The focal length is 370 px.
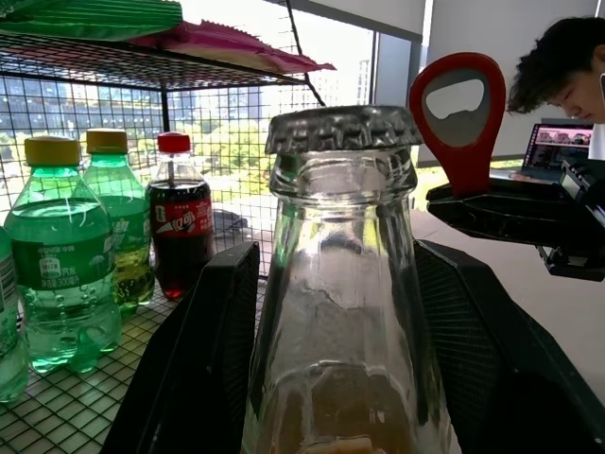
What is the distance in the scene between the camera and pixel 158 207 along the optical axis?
332 mm

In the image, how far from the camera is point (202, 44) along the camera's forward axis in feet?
0.640

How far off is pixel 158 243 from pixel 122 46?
0.200 m

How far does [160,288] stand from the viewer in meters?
0.384

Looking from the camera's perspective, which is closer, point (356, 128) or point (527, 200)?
point (356, 128)

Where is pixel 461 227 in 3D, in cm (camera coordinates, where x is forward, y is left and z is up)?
(19.7, -8.4, -0.1)

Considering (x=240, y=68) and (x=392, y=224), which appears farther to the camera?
(x=240, y=68)

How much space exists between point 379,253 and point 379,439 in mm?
40

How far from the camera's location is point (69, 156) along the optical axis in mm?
239

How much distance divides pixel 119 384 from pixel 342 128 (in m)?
0.255

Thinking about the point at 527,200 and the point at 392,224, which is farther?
the point at 527,200

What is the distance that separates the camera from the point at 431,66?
0.510ft

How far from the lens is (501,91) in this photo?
153mm

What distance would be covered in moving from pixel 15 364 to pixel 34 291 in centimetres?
4.4

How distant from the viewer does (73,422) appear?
0.720 ft

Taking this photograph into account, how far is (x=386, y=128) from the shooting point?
0.078 m

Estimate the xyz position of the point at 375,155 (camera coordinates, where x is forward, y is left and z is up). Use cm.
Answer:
(7.9, -1.5, 1.5)

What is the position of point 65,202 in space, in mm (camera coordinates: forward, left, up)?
(238, 153, 15)

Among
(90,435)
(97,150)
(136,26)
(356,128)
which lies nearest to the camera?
(356,128)

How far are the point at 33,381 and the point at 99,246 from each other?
0.102m

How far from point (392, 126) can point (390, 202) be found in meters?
0.016

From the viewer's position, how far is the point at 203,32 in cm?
19.3

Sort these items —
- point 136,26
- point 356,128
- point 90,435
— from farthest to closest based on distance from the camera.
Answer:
1. point 90,435
2. point 136,26
3. point 356,128
